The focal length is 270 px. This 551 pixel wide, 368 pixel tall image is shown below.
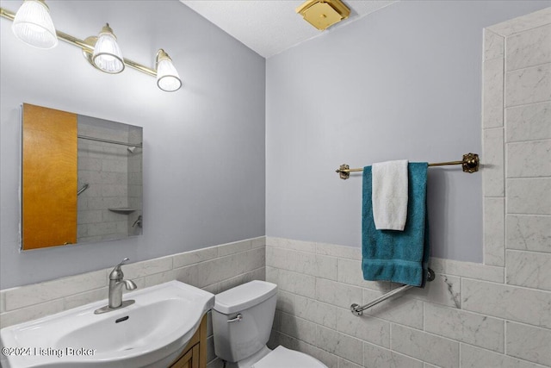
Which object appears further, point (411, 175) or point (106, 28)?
point (411, 175)

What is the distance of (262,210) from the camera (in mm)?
2006

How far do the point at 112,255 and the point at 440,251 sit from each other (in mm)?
1541

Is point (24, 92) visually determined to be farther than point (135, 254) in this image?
No

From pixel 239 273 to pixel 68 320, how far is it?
97 centimetres

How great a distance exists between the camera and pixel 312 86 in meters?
1.79

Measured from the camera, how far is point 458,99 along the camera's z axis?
1286 millimetres

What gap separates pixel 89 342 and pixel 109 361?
1.03 ft

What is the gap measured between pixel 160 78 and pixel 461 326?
1.83 metres

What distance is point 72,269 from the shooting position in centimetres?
108

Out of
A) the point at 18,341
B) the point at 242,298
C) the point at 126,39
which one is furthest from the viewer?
the point at 242,298

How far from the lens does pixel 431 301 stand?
132 cm

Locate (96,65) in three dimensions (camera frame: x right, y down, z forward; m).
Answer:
(-0.73, -0.48, 1.10)

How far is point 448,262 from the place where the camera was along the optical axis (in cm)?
128

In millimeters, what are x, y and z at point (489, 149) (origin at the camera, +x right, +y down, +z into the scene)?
(957, -154, 1201)

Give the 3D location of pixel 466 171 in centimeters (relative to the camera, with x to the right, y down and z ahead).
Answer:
(88, -6, 124)

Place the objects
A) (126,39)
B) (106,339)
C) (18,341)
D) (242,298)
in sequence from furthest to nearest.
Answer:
(242,298), (126,39), (106,339), (18,341)

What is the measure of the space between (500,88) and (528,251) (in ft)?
2.32

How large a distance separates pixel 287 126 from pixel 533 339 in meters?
1.65

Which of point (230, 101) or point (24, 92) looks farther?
point (230, 101)

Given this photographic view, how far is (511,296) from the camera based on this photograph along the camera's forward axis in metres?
1.14

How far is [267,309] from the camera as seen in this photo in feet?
5.27

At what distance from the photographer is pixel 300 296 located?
71.6 inches
